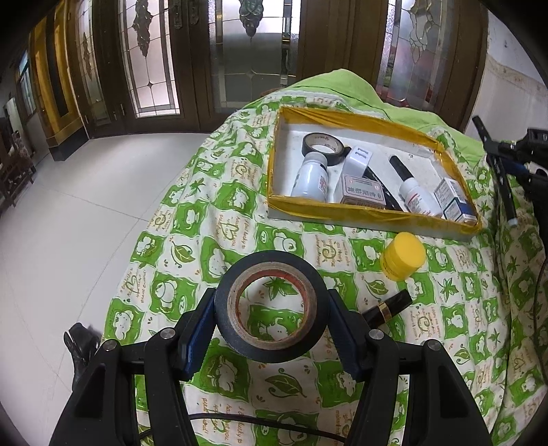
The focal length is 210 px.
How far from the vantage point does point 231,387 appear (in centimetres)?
11.3

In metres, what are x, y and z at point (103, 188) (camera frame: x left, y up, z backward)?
(1.019, 0.295, -0.959)

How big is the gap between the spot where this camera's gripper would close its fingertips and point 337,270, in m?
0.078

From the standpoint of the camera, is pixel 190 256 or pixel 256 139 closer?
pixel 190 256

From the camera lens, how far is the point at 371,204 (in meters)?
0.187

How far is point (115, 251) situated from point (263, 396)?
87.7 cm

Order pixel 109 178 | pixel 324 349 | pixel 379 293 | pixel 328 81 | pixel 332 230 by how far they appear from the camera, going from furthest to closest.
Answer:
pixel 109 178, pixel 328 81, pixel 332 230, pixel 379 293, pixel 324 349

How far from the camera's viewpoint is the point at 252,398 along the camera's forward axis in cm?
11.0

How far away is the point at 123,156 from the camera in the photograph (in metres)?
1.182

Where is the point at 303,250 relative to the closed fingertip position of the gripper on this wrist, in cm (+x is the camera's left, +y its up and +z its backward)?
(-2.9, 2.3, -5.6)

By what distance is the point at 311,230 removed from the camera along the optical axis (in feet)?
0.667

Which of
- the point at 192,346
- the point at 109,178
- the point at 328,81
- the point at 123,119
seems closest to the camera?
the point at 192,346

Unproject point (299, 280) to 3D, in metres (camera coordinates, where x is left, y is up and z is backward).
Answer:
(-0.015, -0.023, -0.111)

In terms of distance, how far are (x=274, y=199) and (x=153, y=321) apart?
0.145m

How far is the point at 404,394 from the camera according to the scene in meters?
0.111

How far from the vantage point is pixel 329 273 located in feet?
0.582

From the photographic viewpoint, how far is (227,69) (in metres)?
0.924

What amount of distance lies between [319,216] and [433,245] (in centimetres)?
15.1

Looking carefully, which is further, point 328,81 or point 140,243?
point 328,81

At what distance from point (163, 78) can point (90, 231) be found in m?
1.112

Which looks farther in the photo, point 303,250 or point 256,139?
point 256,139

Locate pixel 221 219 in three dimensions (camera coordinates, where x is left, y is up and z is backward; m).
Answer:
(0.046, 0.016, -0.192)

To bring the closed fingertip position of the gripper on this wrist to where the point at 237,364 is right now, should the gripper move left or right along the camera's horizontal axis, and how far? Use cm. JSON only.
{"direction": "left", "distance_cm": 2.2}

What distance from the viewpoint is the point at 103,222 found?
795 millimetres

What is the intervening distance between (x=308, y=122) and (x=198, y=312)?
1.016ft

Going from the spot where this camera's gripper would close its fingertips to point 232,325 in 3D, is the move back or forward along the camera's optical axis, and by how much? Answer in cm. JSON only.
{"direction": "back", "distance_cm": 3.2}

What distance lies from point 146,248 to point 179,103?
1.431m
